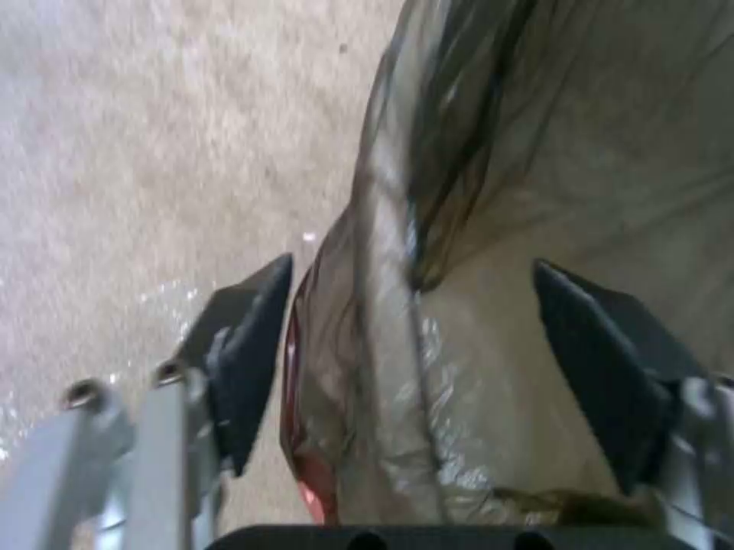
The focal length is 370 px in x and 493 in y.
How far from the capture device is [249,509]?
259 millimetres

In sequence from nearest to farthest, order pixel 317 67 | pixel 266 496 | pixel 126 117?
pixel 266 496 → pixel 126 117 → pixel 317 67

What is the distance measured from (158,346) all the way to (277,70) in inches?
8.80

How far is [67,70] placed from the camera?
310 millimetres

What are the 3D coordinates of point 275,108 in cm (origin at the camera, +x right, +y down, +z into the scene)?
(-8.6, -12.4, 35.7)

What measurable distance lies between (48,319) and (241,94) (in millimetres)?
207

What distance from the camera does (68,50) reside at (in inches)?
12.40

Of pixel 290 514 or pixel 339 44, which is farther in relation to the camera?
pixel 339 44

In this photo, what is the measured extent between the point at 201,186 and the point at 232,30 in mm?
135

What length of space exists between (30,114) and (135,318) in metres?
0.152

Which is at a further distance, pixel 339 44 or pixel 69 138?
pixel 339 44

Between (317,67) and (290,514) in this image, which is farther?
(317,67)

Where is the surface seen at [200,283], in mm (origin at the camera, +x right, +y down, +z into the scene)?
(-132, 2, 299)

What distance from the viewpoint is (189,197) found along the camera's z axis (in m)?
0.312

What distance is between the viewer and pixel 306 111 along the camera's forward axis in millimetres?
367

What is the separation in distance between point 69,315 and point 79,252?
0.037 m

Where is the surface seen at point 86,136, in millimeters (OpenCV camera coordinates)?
(-226, -88, 301)

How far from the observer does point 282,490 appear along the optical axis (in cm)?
26.4

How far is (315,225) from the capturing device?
0.338 m

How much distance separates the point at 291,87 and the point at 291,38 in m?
0.048

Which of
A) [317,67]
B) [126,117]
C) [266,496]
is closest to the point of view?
[266,496]

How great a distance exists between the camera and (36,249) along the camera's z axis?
0.273m

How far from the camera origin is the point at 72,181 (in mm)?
290
